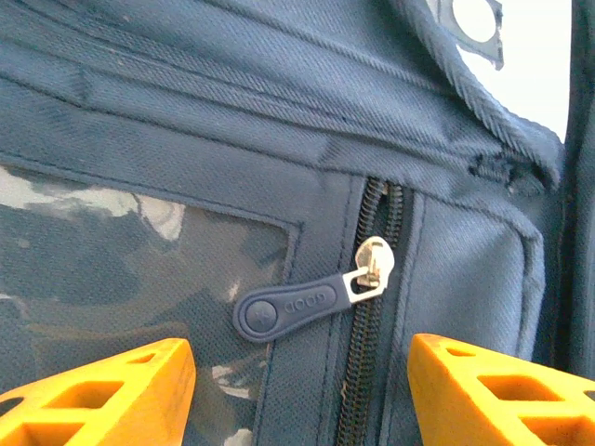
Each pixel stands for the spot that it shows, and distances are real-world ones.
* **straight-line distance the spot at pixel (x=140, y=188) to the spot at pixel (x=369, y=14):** 0.078 metres.
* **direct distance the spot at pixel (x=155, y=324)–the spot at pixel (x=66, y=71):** 0.066 metres.
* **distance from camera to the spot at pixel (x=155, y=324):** 0.091 metres.
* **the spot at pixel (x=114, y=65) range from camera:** 0.088 metres.
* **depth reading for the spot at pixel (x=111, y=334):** 0.088 metres.
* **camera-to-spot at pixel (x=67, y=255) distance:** 0.088 metres.
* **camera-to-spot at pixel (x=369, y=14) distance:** 0.102 metres.
